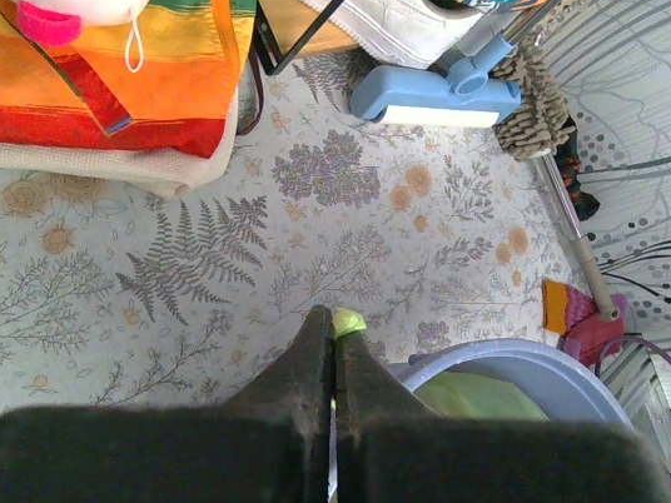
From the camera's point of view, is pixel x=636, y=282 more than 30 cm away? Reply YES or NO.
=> YES
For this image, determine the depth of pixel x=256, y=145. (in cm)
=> 48.6 cm
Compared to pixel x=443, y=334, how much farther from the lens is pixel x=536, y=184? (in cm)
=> 15.2 cm
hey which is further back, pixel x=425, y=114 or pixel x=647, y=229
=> Pixel x=647, y=229
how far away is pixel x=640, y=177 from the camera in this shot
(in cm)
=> 72.7 cm
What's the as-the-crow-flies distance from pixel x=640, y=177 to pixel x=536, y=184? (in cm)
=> 16.1 cm
